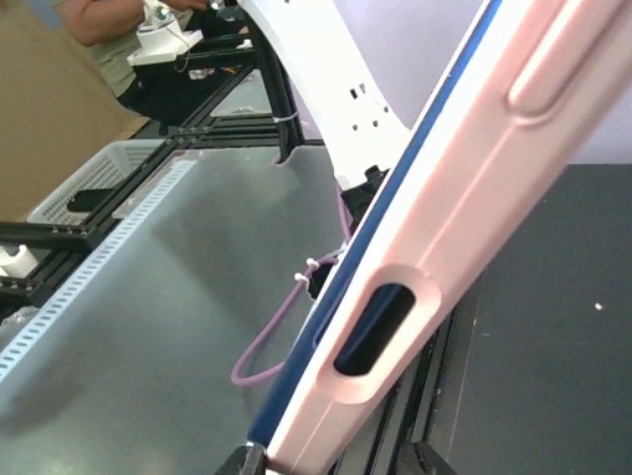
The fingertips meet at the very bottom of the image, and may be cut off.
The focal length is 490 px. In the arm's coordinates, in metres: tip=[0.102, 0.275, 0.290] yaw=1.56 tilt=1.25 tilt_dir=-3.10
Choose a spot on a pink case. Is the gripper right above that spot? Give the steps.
Pink case: pixel (554, 62)
Spot straight below the gripper: (333, 469)
Offset right in the image ~ 0.033 m
Offset up in the image ~ 0.002 m
Image right, in the arm's axes = (cos(yaw), sin(yaw)) = (cos(1.56), sin(1.56)) = (0.011, 1.000)
Image up, in the arm's axes = (-sin(yaw), cos(yaw)) = (-1.000, 0.011)
Move = offset right * image right + offset up * image up = 0.033 * (0.011, 1.000) + 0.002 * (-1.000, 0.011) = (-0.002, 0.033) m
Target = tip + move = (0.102, 0.275) + (-0.002, 0.033) = (0.100, 0.308) m
Length of the move = sqrt((-0.002)**2 + 0.033**2) = 0.033 m
Lined up (within 0.02 m)? 0.033 >= 0.02, so no
